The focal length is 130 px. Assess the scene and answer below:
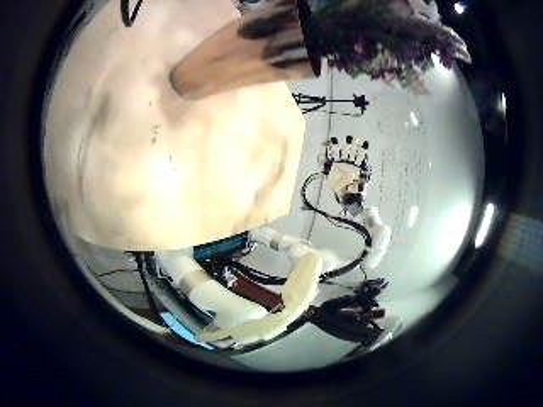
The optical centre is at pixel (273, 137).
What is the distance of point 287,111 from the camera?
0.750 metres

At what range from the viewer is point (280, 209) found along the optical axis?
2.550 ft

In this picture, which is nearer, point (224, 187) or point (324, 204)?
point (224, 187)

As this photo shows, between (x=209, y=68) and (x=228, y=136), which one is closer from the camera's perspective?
(x=209, y=68)

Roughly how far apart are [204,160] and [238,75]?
0.245 m

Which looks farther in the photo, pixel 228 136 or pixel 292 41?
pixel 228 136

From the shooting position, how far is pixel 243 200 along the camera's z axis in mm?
449

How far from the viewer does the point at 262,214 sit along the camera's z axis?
0.572 metres

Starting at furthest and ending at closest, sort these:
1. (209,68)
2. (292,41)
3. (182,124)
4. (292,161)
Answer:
(292,161) > (182,124) > (209,68) > (292,41)

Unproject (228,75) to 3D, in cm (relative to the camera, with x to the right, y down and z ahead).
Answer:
(-6.1, -8.4, 15.8)

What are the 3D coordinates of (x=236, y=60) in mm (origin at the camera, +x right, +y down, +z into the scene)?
(-43, -90, 132)

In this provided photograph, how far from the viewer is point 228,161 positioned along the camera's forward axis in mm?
379

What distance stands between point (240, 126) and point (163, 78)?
261 mm

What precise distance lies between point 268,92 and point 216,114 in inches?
11.53

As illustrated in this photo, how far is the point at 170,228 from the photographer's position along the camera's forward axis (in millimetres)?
208

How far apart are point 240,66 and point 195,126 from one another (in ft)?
0.688

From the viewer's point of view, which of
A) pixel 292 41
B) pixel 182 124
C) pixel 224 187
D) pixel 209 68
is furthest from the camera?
pixel 224 187

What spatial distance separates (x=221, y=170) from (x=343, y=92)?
1.761 m

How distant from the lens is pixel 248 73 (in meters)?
0.150

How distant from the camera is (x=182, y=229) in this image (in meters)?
0.236

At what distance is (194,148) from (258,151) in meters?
0.276

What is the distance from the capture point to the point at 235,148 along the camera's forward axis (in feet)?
1.322

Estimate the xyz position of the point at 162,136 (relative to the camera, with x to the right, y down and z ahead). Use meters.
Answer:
(-0.227, -0.002, 0.209)
